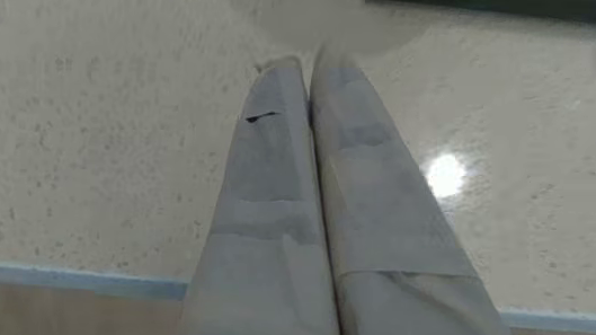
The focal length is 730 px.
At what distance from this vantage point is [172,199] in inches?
14.81

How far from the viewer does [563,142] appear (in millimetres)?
433

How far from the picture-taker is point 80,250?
0.36 m

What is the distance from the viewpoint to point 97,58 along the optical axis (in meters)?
0.40

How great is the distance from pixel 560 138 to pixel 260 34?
0.18 metres

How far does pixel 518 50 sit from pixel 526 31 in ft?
0.05

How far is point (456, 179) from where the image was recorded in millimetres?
412

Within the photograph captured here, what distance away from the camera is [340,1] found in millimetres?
443

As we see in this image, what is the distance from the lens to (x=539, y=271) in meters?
0.40

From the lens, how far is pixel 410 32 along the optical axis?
1.454ft

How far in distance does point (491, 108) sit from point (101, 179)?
0.739 ft

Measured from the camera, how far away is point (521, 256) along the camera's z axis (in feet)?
1.32

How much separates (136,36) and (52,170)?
0.302 feet

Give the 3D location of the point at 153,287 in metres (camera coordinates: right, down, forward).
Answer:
(-0.073, 0.060, 0.368)

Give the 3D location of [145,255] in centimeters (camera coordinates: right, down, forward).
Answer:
(-7.7, 4.4, 36.4)

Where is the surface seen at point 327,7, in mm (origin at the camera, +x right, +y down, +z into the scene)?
(17, -97, 440)

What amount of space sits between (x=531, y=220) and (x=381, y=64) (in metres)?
0.12
